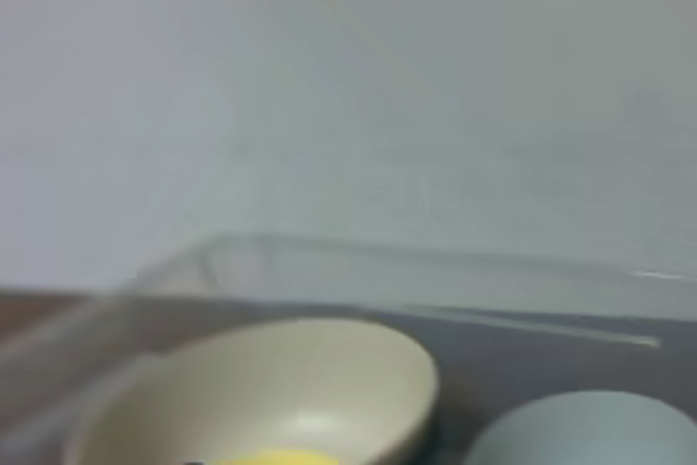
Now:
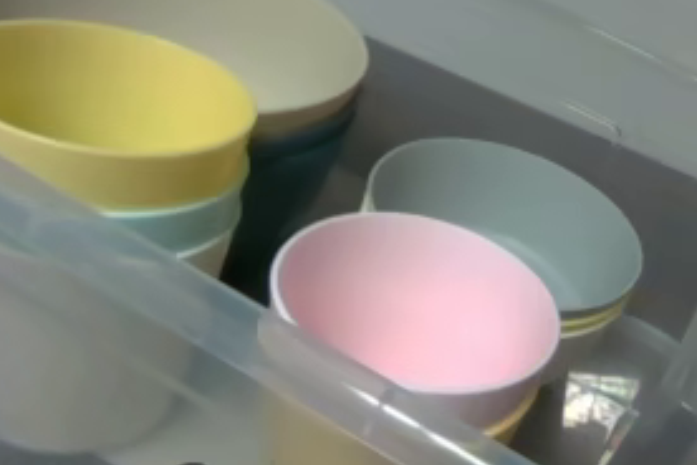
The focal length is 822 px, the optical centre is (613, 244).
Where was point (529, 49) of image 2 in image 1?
[559, 304]
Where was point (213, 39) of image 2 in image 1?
[312, 395]
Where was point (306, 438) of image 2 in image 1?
out of view
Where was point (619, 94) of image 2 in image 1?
[646, 314]
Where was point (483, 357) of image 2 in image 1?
out of view
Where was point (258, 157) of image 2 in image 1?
out of view
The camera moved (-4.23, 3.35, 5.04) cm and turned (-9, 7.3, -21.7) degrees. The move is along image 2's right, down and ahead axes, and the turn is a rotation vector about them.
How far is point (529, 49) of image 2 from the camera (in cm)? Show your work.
In image 1: (559, 304)
Lens distortion: small
Corrected for the turn = (559, 304) rotated by (9, -7.3, 21.7) degrees = (460, 133)
Parallax in y = 133 - 49 = 84 px
Pixels from centre = 133 - 244 = -111 px
Depth = (focal length * move down - pixels from centre * move ahead) / parallax = (822 * 3.35 - (-111) * 5.04) / 84 = (2753.7 - (-559.44)) / 84 = 3313.14 / 84 = 39.4 cm
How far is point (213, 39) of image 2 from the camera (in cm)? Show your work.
In image 1: (312, 395)
Lens distortion: small
Corrected for the turn = (312, 395) rotated by (9, -7.3, 21.7) degrees = (178, 124)
Parallax in y = 124 - 39 = 85 px
Pixels from centre = 124 - 244 = -120 px
Depth = (focal length * move down - pixels from centre * move ahead) / parallax = (822 * 3.35 - (-120) * 5.04) / 85 = (2753.7 - (-604.8)) / 85 = 3358.5 / 85 = 39.5 cm
